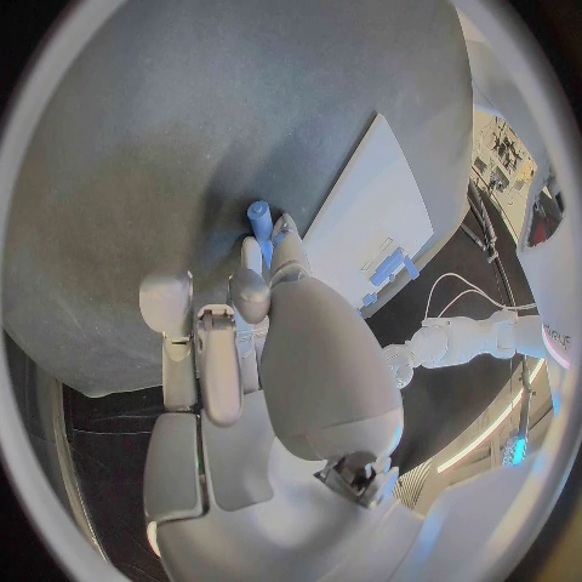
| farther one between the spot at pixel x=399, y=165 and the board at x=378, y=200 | board at x=378, y=200 |
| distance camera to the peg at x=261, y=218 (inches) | 3.9 |
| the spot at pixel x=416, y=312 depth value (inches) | 27.0 |
